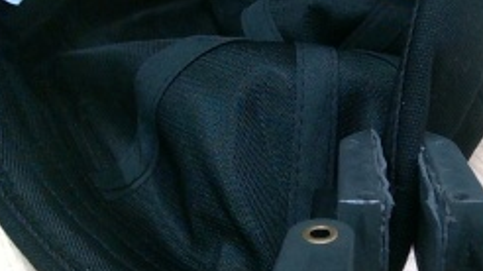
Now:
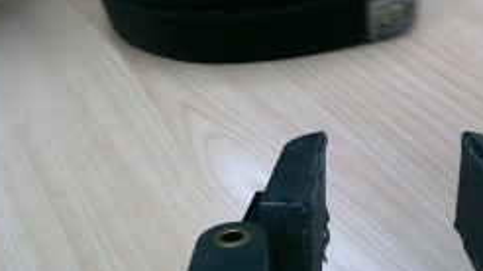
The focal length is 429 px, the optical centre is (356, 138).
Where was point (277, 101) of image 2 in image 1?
hidden
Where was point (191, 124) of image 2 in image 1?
hidden
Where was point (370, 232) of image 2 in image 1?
hidden
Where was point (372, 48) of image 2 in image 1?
hidden
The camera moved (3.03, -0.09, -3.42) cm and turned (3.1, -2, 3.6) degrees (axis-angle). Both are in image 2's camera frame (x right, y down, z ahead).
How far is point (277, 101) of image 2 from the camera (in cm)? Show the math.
Same point in image 1: hidden, so can't triangulate
Depth ≈ 23.1 cm
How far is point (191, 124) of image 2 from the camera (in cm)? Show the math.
Same point in image 1: hidden, so can't triangulate
Depth ≈ 22.1 cm
